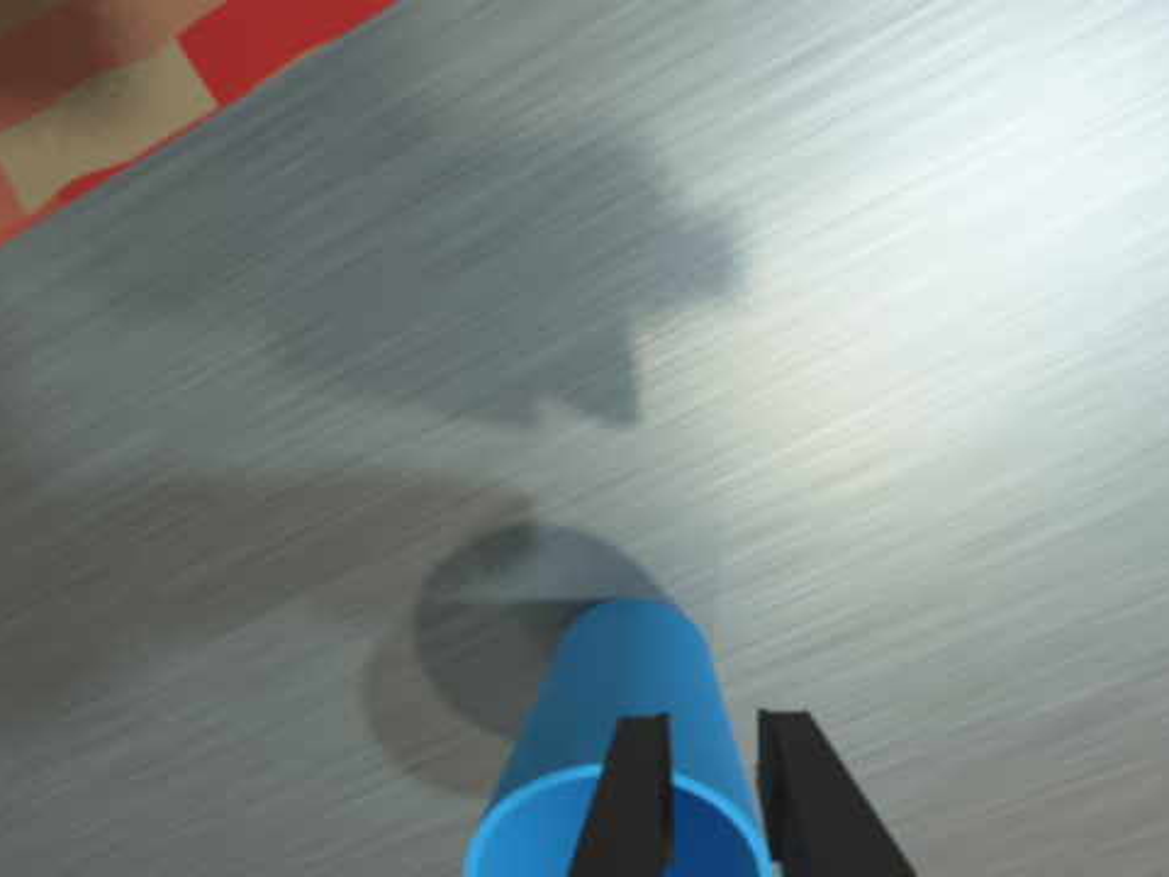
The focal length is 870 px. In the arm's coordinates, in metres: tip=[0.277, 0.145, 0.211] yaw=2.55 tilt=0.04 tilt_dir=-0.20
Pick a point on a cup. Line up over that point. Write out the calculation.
Cup: at (578, 727)
Spot straight below the gripper: (696, 485)
Gap right in the image ≈ -0.032 m
Gap up in the image ≈ -0.032 m
Image right, in the arm's axes = (cos(yaw), sin(yaw)) = (cos(2.55), sin(2.55)) = (-0.830, 0.558)
Image up, in the arm's axes = (-sin(yaw), cos(yaw)) = (-0.558, -0.830)
Move = gap right × image right + gap up × image up = -0.032 × (-0.830, 0.558) + (-0.032) × (-0.558, -0.830) = (0.044, 0.009) m
New position = tip + move = (0.277, 0.145) + (0.044, 0.009) = (0.321, 0.154) m
Distance to move = √(0.044² + 0.009²) = 0.045 m
Lined up before the move (within 0.02 m)? 0.045 ≥ 0.02, so no
